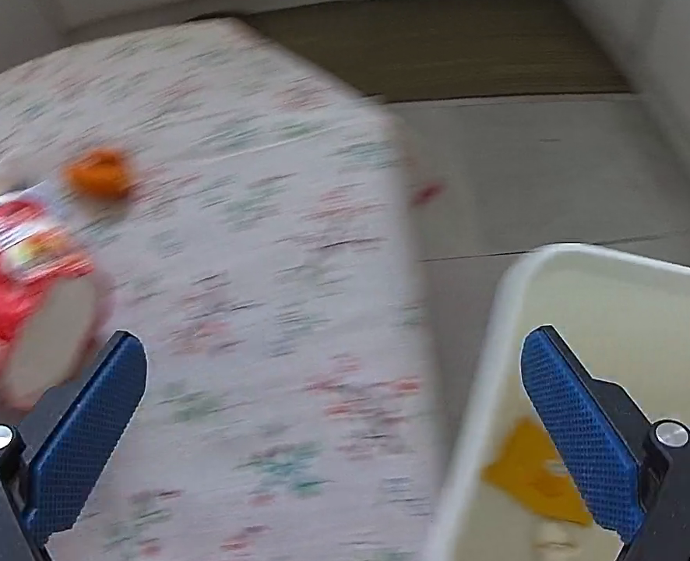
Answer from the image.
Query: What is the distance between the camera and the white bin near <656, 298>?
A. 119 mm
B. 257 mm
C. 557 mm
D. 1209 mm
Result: B
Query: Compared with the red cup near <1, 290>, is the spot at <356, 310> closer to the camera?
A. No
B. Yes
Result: A
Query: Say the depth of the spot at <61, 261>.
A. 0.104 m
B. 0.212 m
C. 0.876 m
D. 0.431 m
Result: B
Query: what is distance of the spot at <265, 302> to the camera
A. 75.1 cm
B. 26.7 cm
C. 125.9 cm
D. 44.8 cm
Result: B
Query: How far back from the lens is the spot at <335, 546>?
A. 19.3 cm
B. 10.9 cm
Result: A
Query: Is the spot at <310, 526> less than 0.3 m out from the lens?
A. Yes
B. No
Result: A
